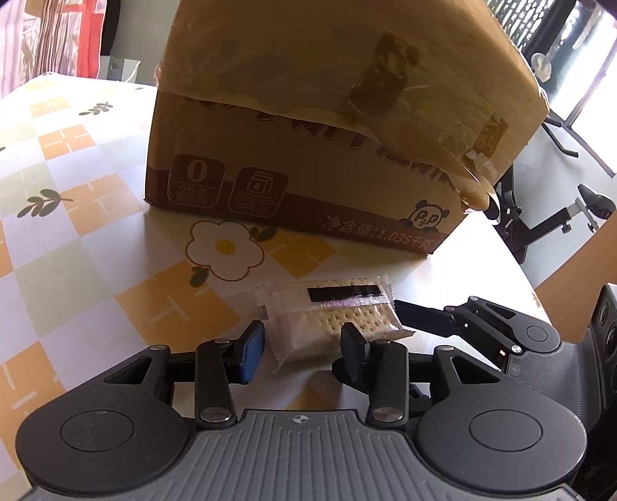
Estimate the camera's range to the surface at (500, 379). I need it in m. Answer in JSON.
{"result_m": 0.065}
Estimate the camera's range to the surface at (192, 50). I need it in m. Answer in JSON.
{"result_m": 0.110}
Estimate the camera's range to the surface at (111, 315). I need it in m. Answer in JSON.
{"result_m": 0.129}
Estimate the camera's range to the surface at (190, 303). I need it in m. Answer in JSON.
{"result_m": 0.155}
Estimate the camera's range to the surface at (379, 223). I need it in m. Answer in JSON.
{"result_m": 0.237}
